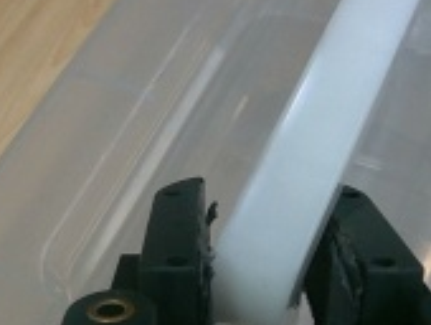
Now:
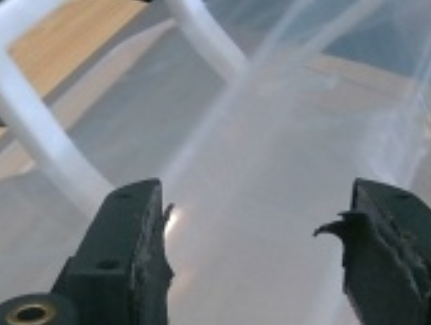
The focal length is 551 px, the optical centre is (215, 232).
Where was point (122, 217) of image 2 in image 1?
on the gripper
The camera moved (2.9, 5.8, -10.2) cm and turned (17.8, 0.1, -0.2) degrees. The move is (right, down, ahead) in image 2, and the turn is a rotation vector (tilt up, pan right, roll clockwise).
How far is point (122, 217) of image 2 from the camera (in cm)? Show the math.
Same point in image 1: it moves with the camera, so can't triangulate
Depth ≈ 9.5 cm
